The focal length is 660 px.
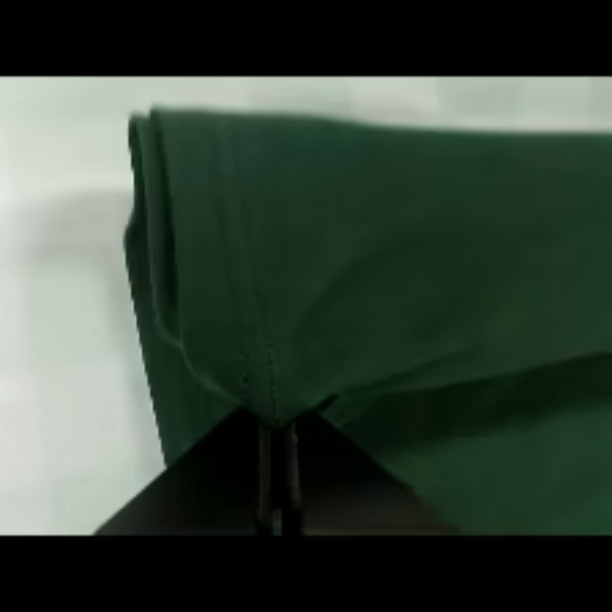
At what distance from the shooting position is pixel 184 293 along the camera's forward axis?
0.711ft

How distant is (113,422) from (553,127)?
21.1 cm

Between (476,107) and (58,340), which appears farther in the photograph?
(476,107)

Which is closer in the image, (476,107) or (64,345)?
(64,345)

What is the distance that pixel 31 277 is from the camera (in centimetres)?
20.2

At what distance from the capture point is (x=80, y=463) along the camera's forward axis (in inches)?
8.50

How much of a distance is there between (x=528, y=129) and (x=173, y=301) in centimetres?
16.3

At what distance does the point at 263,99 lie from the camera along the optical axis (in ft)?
0.734

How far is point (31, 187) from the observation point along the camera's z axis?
0.651 ft

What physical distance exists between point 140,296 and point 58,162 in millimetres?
48

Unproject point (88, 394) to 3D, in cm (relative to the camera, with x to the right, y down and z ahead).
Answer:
(-6.4, 2.5, 21.4)

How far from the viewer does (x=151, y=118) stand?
0.210 m

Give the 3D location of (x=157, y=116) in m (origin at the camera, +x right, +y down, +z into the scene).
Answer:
(-0.041, -0.064, 0.211)

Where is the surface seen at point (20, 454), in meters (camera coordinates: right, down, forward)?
(-0.084, 0.044, 0.208)

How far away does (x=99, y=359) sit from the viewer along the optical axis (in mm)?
213

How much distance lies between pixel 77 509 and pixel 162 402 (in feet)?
0.146

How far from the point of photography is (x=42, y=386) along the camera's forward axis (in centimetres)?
20.8

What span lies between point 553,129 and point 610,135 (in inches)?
1.10

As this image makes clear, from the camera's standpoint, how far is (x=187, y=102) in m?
0.214

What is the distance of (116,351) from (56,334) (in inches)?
0.77
